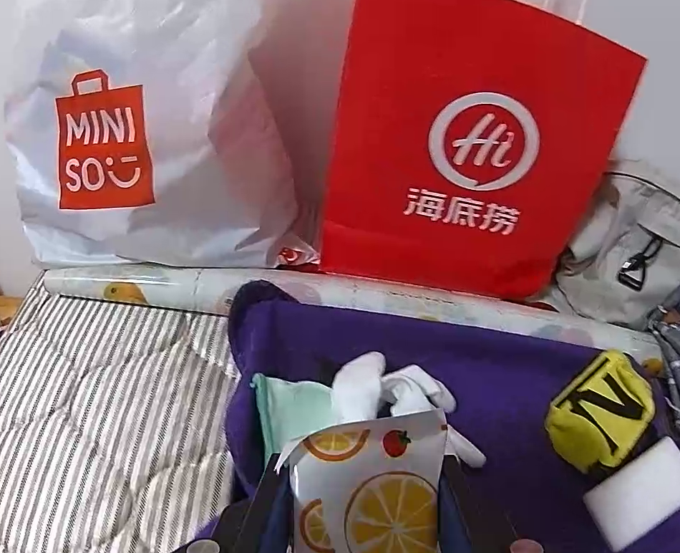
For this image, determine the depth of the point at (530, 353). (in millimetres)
Close to 334 mm.

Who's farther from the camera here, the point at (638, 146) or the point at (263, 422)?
I'd go with the point at (638, 146).

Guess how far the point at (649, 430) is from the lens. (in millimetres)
274 mm.

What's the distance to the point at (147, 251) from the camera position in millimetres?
Approximately 324 mm.

